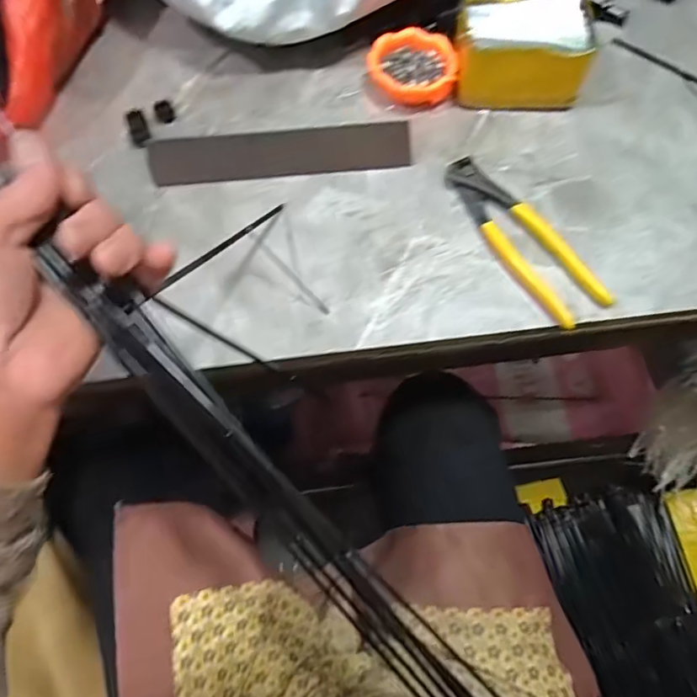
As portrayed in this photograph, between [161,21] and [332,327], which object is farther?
[161,21]

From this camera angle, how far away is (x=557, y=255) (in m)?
0.423

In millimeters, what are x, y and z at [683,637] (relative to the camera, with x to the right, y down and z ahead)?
(613, 528, 984)

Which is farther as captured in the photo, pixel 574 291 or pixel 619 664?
pixel 619 664

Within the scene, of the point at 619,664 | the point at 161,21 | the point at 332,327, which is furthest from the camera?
the point at 619,664

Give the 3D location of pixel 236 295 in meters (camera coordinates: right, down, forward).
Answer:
(-0.085, -0.040, 0.409)

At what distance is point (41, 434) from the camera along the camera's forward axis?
9.09 inches

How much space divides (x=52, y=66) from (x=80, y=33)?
0.182 feet

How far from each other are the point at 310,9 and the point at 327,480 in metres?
0.845

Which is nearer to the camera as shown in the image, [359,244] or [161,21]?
[359,244]

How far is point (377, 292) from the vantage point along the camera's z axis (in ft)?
1.353

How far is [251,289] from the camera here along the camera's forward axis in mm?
411

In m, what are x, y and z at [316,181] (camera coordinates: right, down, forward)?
(-0.027, -0.141, 0.454)

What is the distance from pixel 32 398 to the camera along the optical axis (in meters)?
0.222

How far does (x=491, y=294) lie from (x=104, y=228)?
0.280 metres

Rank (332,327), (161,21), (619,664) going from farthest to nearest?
(619,664), (161,21), (332,327)

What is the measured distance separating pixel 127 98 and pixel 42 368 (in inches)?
14.28

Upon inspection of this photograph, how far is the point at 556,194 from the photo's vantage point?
460 millimetres

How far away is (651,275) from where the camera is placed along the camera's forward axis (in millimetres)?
425

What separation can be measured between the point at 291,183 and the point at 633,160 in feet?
1.003

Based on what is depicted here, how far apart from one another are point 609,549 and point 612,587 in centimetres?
6.7

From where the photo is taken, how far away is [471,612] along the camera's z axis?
457mm

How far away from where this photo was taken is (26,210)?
230 mm
